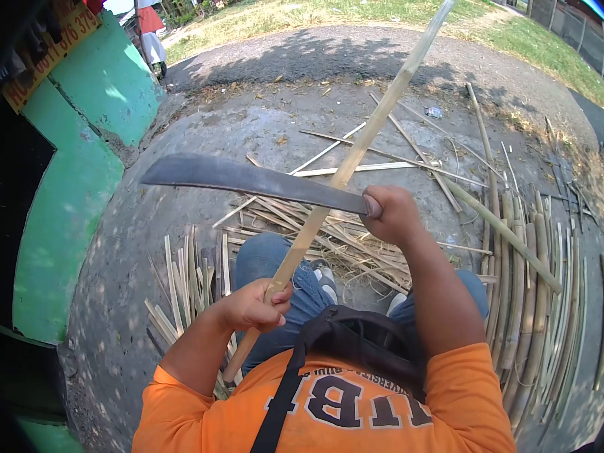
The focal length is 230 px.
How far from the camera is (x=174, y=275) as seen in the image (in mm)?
904

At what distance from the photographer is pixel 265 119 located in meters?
1.291

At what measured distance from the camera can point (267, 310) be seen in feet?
0.985

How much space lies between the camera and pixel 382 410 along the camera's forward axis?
20.9cm

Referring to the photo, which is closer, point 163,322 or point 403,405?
point 403,405

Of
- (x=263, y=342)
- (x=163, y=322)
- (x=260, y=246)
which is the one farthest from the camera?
(x=163, y=322)

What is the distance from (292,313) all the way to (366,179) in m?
0.736

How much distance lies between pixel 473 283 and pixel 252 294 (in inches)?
15.40

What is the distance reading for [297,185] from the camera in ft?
0.841

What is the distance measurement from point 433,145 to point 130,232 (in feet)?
5.636

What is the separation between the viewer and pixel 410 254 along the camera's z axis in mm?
340

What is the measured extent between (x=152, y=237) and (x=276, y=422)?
44.95 inches

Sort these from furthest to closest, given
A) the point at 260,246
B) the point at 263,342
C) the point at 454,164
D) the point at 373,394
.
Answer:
the point at 454,164 → the point at 260,246 → the point at 263,342 → the point at 373,394

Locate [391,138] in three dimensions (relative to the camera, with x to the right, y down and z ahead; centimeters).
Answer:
(45.0, -45.0, 106.2)

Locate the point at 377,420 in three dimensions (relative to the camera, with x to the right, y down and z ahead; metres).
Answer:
(0.083, 0.228, 0.189)

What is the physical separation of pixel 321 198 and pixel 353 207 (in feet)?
0.193

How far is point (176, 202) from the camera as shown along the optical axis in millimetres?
1113

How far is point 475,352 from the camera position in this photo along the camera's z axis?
0.227 m

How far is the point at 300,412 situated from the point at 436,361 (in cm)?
22.2

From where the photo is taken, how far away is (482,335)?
0.264m

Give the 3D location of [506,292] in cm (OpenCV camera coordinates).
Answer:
(77.7, 25.2, 60.5)

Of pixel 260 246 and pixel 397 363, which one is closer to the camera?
pixel 397 363
